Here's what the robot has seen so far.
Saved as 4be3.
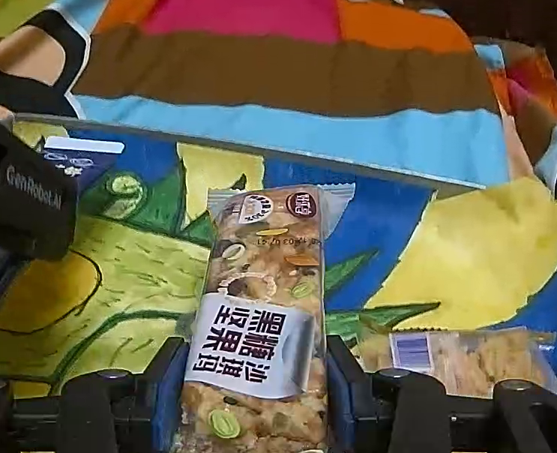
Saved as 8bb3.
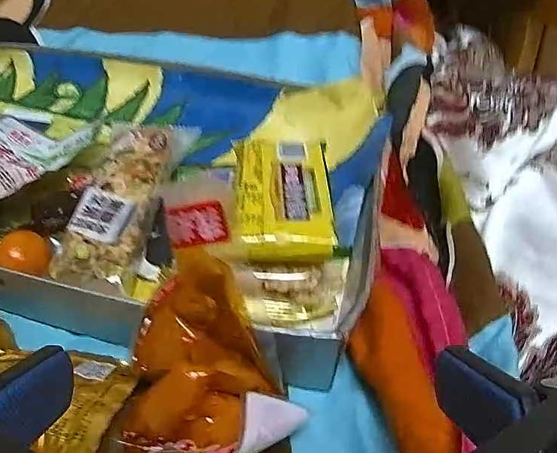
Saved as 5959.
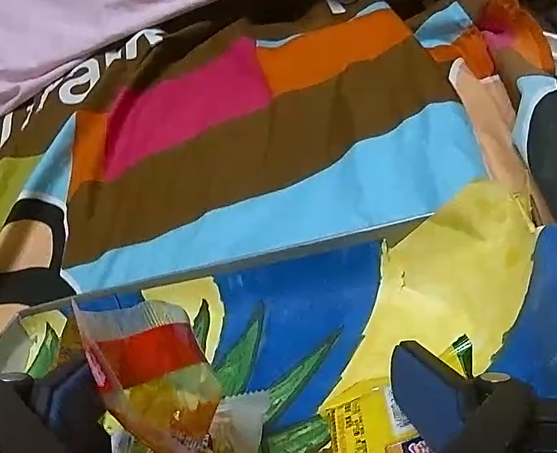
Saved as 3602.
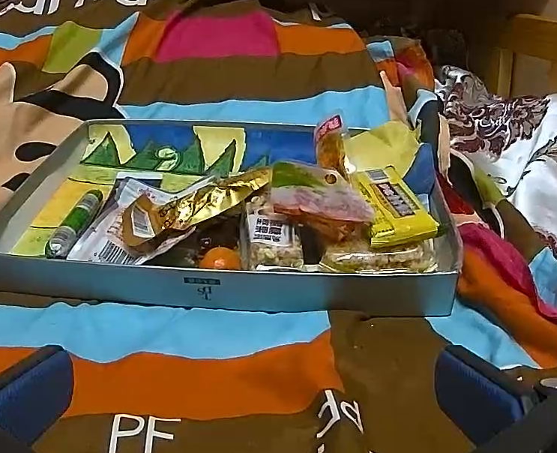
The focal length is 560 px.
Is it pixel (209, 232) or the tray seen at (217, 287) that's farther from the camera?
pixel (209, 232)

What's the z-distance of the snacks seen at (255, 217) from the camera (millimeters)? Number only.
402

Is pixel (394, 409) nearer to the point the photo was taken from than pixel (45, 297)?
Yes.

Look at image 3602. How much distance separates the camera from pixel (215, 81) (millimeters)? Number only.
623

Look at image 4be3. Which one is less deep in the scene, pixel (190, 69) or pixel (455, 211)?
pixel (455, 211)

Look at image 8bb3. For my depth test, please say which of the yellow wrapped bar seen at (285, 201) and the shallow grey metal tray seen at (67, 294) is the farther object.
yellow wrapped bar

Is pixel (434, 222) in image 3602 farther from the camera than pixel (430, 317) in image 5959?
Yes.

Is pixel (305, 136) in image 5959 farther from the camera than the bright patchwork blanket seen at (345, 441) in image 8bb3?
Yes.

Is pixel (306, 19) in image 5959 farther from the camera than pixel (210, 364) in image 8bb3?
Yes.

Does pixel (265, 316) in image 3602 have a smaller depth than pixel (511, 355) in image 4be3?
No.

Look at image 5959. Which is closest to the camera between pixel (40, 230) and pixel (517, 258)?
pixel (517, 258)

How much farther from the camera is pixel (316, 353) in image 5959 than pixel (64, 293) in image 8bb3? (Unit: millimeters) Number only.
36

